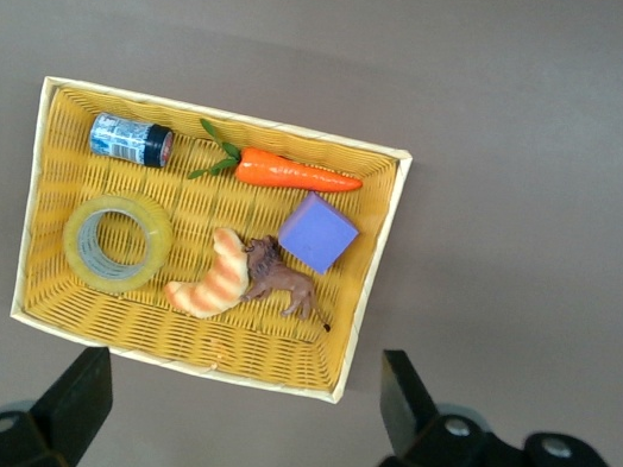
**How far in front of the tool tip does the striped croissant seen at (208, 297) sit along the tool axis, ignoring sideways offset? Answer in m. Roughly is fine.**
0.36 meters

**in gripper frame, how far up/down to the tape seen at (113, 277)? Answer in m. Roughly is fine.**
Down by 0.08 meters

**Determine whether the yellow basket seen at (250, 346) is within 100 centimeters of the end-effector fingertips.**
Yes

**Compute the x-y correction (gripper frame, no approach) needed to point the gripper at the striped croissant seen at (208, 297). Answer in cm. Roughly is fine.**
Left by 7 centimeters, down by 10 centimeters

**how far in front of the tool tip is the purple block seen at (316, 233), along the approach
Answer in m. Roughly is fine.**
0.33 meters

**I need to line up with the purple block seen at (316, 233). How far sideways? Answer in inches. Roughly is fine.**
Right by 2 inches

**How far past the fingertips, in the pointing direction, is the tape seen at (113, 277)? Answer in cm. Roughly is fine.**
35 centimeters

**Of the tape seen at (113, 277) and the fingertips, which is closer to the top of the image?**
The tape seen at (113, 277)

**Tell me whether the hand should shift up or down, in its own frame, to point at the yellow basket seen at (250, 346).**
Down

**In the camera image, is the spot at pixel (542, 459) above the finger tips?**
No

